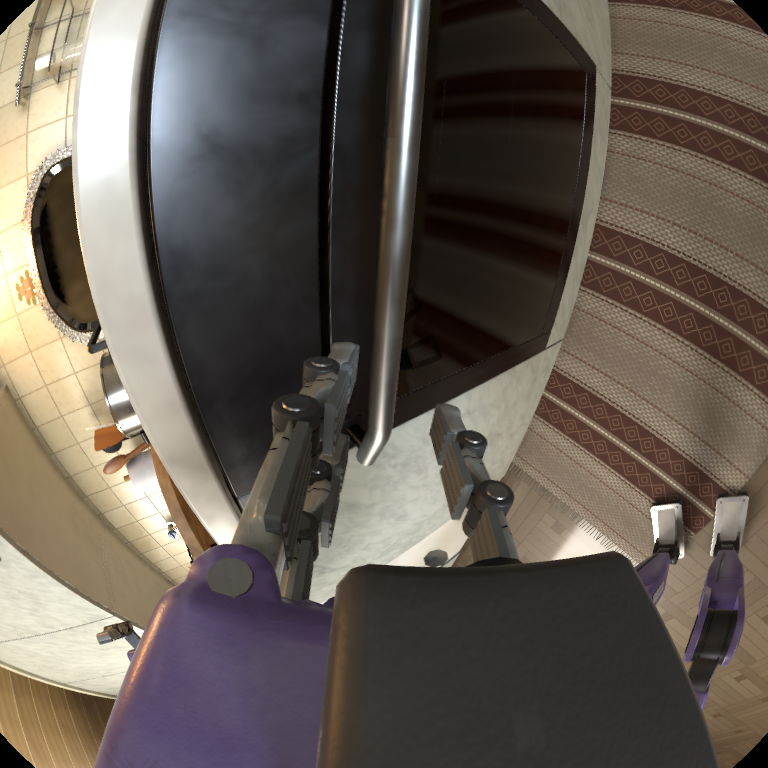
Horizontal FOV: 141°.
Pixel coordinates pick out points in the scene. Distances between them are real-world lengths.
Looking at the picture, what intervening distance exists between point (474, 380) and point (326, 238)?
309 mm

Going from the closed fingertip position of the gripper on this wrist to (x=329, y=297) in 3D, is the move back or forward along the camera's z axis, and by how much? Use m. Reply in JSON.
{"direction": "forward", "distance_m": 0.079}

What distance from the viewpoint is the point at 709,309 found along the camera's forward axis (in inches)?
15.54

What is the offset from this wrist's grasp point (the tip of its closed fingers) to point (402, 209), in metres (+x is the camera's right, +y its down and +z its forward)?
(0.006, -0.126, 0.011)

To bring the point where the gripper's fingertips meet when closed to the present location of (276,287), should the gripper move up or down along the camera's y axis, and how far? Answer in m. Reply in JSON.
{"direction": "up", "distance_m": 0.092}

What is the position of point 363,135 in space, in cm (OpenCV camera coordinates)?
(-1.4, -17.4, 17.1)

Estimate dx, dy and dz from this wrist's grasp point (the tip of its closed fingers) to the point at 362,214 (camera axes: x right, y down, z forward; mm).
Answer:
(-21, -150, 55)

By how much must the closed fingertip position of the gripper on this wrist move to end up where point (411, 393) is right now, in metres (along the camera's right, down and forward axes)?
(0.027, -0.014, 0.208)

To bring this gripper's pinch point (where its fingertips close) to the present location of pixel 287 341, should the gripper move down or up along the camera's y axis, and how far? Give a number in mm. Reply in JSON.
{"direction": "up", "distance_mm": 57}

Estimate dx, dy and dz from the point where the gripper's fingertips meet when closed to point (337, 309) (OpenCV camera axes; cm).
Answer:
(-4.1, -8.3, 8.8)

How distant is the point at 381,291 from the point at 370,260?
5.6cm

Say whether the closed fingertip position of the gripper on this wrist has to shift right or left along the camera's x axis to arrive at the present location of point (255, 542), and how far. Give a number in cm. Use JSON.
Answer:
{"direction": "left", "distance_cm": 3.0}

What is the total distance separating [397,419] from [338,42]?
0.372 meters

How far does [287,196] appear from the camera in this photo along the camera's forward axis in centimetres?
17.0

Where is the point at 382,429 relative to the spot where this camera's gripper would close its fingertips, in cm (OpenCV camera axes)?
(-0.6, 1.4, 10.9)

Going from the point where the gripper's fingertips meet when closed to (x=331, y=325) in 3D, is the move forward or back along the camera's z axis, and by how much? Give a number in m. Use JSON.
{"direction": "forward", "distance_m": 0.093}

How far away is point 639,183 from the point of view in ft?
1.397

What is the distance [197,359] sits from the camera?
0.619 feet

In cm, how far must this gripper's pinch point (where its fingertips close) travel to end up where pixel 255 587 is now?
11.8

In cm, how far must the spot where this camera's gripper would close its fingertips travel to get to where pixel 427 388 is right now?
22.9
